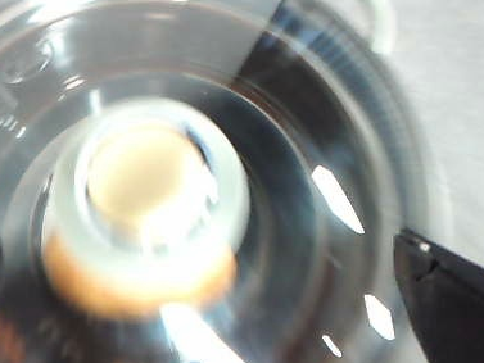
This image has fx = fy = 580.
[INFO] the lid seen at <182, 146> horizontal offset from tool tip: 0.5 cm left
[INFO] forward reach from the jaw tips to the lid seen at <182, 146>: 6.4 cm
